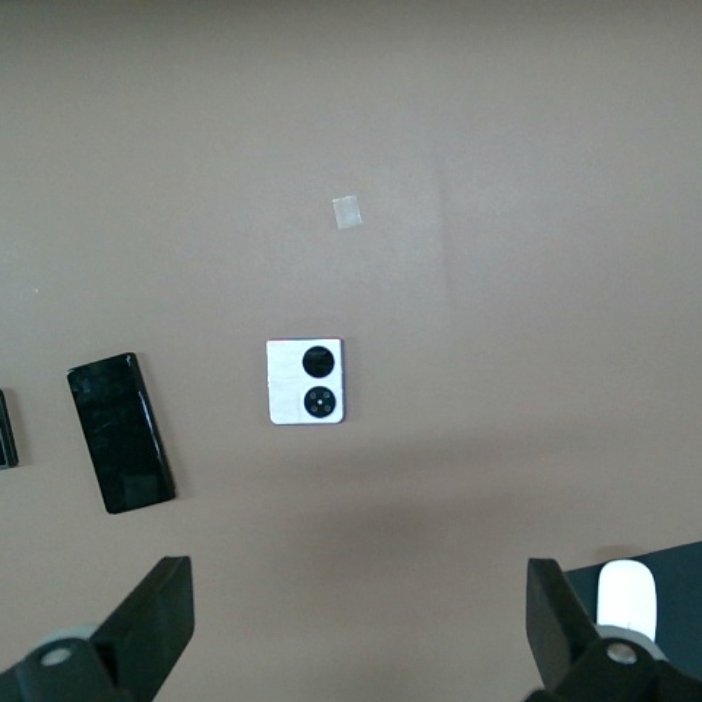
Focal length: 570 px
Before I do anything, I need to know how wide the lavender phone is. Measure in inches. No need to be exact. 3 inches
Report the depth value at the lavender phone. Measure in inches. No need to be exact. 22 inches
